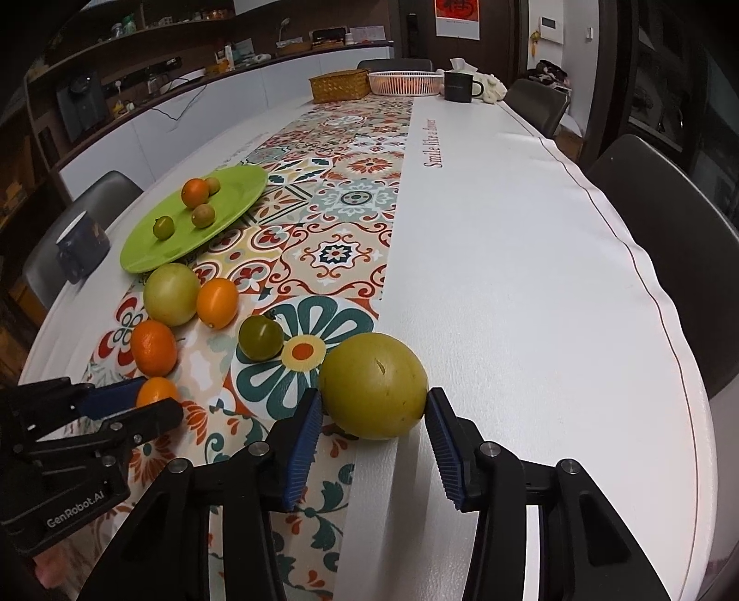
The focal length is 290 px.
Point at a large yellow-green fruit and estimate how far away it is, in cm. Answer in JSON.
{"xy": [373, 383], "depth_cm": 10.2}
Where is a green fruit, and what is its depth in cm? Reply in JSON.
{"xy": [260, 334], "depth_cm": 15.5}
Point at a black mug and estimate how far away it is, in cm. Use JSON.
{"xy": [457, 84], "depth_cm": 57.5}
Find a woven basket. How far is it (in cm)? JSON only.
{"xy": [337, 86], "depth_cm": 64.7}
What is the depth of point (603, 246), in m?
0.216
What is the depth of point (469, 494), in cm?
6.2
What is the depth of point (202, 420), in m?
0.145
